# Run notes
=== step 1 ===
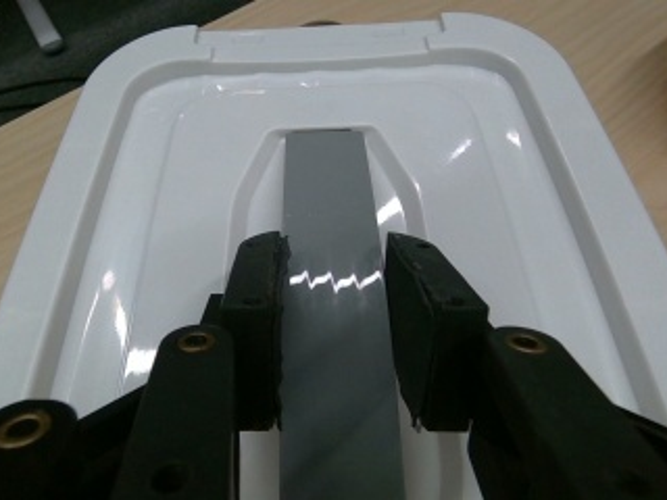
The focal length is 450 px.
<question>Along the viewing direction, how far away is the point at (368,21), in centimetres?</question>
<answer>The camera is 39.1 cm from the point at (368,21).</answer>
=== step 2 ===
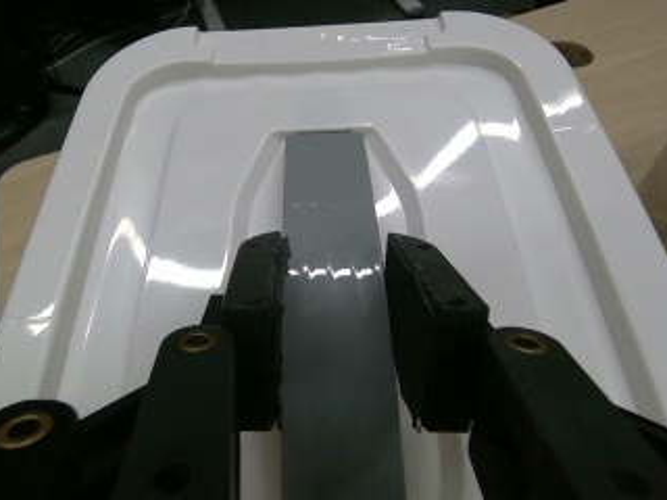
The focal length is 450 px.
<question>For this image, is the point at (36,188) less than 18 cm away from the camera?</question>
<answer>no</answer>
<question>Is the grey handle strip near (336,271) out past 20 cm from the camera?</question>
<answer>no</answer>
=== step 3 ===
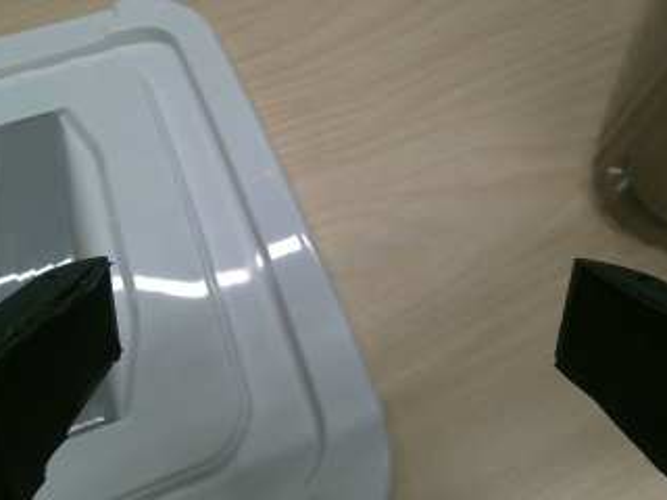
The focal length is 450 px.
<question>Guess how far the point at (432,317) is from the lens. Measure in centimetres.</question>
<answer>Close to 15.4 cm.</answer>
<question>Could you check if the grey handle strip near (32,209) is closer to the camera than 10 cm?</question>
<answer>no</answer>
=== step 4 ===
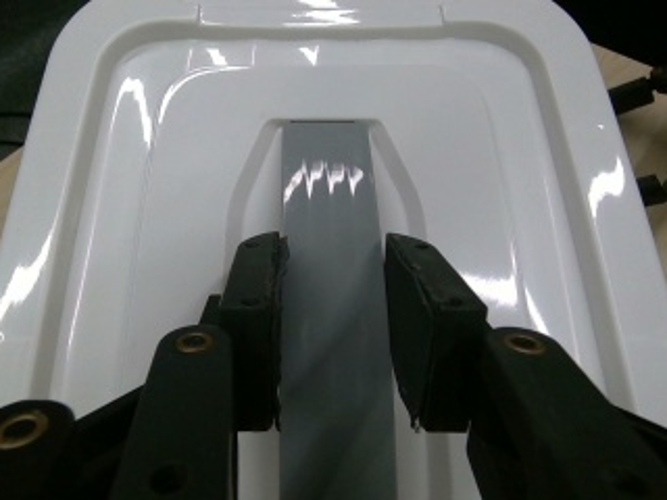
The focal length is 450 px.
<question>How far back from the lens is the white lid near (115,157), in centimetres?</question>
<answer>11.8 cm from the camera.</answer>
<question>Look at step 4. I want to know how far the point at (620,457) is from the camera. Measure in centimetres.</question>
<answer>Around 5.0 cm.</answer>
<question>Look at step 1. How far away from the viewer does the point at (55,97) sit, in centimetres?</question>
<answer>It's 125.0 cm away.</answer>
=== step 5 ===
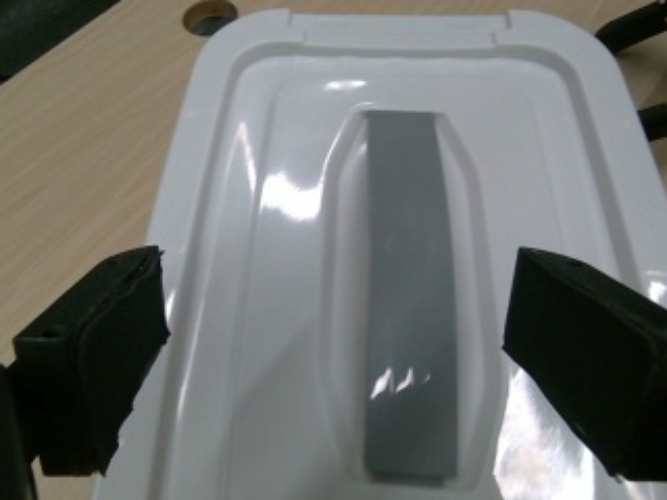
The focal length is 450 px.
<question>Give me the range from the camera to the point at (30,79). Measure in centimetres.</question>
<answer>It's 35.8 cm away.</answer>
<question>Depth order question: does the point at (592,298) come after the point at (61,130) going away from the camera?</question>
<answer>no</answer>
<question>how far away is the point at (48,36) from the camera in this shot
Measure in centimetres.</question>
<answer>That's 127.0 cm.</answer>
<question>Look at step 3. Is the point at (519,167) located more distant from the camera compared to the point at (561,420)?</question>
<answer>yes</answer>
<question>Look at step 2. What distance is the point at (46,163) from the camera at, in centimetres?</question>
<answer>Estimated at 38.0 cm.</answer>
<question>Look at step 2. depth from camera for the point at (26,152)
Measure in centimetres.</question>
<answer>130.5 cm, roughly.</answer>
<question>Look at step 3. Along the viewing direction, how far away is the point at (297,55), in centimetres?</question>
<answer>I'd say 20.6 cm.</answer>
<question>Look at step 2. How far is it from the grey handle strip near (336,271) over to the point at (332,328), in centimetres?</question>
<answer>Roughly 1.4 cm in a straight line.</answer>
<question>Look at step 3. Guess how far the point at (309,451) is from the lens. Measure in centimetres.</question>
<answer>That's 13.3 cm.</answer>
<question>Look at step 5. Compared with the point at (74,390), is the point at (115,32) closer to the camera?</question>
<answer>no</answer>
